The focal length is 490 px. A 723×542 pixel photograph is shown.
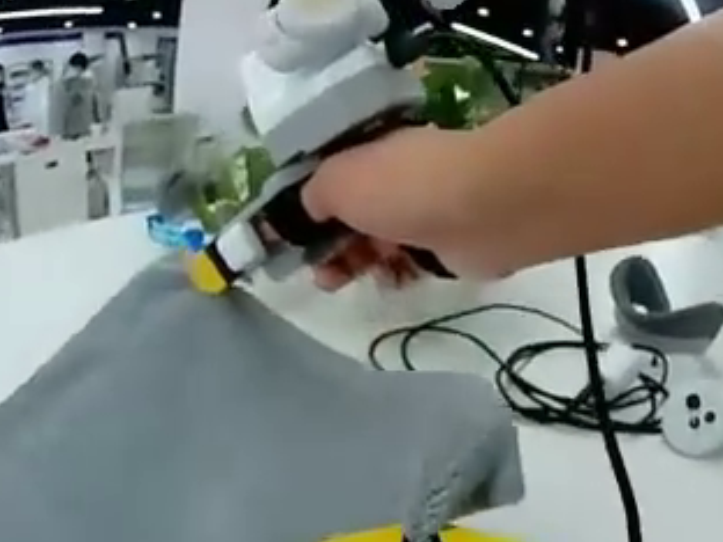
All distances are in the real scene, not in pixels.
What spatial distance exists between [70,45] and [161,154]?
3.982 meters

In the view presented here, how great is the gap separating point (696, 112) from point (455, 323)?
1.566ft

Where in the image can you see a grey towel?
(110, 506)

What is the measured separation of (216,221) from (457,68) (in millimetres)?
333

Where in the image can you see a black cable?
(608,436)

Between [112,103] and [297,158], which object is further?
[112,103]

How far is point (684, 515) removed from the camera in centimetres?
27.3

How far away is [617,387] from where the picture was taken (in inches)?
16.26

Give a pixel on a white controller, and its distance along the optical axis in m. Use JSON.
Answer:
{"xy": [717, 425], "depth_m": 0.326}

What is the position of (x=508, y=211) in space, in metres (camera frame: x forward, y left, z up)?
(0.163, -0.050, 0.021)

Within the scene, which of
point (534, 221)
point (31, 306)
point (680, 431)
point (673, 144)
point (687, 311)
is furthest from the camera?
point (31, 306)

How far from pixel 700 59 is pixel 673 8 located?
5310mm

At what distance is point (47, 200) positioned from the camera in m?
2.143

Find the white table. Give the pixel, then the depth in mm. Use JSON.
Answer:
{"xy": [712, 529], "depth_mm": 254}

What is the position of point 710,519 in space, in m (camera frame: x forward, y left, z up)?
(0.264, -0.255, -0.187)

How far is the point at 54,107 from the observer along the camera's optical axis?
8.839 feet

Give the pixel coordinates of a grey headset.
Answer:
(659,302)

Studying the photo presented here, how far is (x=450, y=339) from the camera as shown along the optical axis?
534mm

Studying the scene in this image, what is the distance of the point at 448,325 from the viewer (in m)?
0.568

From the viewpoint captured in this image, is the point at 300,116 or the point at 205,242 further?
the point at 205,242

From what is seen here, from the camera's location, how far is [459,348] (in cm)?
51.2

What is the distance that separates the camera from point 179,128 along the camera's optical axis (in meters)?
2.541
